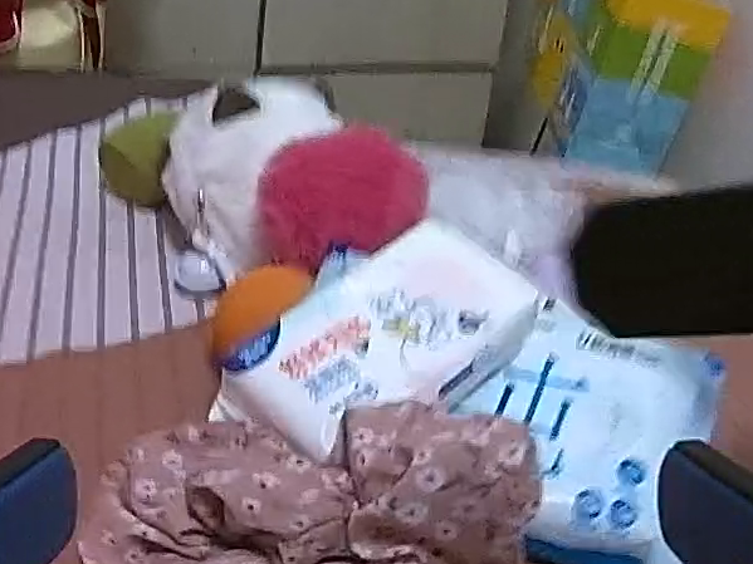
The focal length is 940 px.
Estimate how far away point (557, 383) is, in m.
0.26
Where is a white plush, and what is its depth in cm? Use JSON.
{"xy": [219, 160], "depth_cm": 35.0}
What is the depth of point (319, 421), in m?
0.22
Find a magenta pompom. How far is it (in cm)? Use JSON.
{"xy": [345, 189], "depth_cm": 30.4}
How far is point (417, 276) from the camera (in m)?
0.26
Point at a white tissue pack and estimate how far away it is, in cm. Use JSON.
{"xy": [414, 324], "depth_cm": 24.6}
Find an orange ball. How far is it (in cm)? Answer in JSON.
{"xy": [254, 290], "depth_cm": 29.4}
